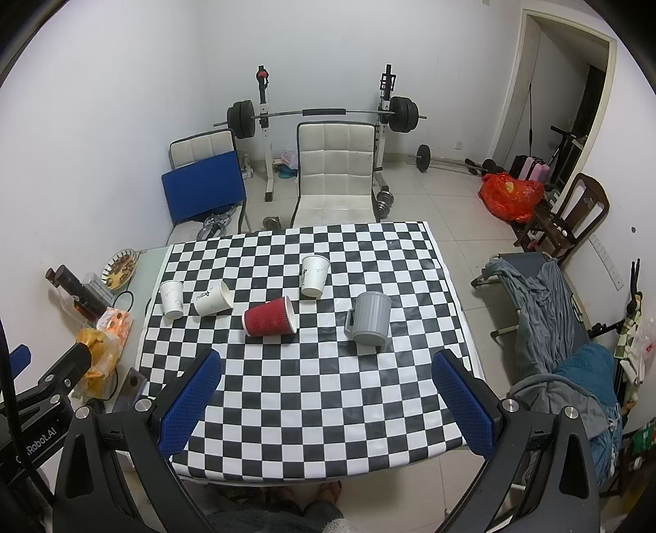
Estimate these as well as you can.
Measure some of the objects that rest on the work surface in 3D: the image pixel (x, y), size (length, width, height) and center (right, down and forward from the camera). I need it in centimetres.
1. gray mug: [367, 323]; [10.5, 9.5, 8.0]; [8.7, 12.6, 55.8] cm
2. red paper cup: [276, 317]; [11.3, 6.9, 8.6]; [-13.1, 12.2, 55.5] cm
3. white paper cup: [218, 298]; [10.1, 6.1, 7.1]; [-28.3, 9.1, 58.6] cm
4. white paper cup: [315, 268]; [8.7, 6.5, 6.7]; [-3.3, 3.2, 63.9] cm

